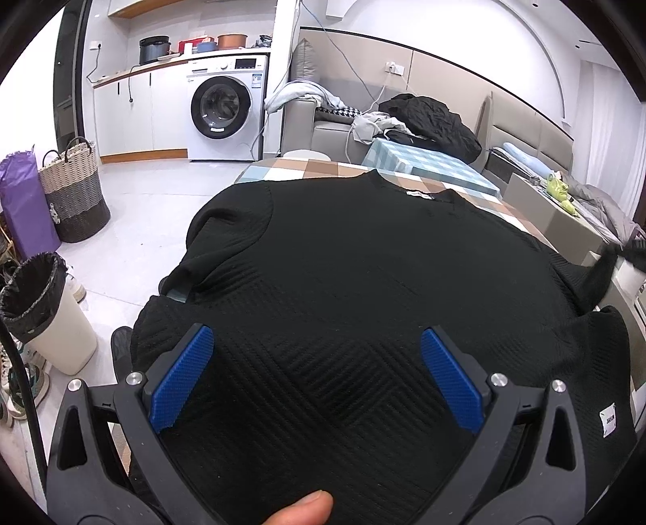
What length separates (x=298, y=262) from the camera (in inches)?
10.98

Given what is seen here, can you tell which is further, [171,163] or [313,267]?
[171,163]

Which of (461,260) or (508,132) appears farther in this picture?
(508,132)

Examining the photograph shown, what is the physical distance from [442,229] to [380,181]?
7.55 inches

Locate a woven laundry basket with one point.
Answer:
(75,190)

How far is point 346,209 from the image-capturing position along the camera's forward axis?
1.263 feet

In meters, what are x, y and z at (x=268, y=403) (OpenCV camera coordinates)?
(-0.031, 0.098, 0.144)

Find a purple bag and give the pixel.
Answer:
(22, 202)

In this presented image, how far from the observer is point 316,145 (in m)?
1.698

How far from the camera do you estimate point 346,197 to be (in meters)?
0.420

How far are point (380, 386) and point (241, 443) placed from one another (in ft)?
0.355

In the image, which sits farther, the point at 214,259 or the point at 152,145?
the point at 152,145

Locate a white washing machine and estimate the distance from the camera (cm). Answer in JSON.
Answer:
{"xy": [226, 113], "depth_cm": 180.8}

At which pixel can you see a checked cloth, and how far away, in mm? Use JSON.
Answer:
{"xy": [299, 168], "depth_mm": 562}

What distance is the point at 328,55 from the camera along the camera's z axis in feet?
5.780

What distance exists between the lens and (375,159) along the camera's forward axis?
145.2cm

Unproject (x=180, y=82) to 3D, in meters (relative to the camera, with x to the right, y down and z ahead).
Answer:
(-1.279, -1.649, 1.688)

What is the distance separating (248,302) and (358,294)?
108 millimetres

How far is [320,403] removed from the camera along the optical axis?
5.92 inches

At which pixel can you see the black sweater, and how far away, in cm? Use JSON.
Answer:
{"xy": [355, 291], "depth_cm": 25.3}

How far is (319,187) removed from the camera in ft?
1.427

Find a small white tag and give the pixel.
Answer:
(608,420)

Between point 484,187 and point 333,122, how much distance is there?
1254mm
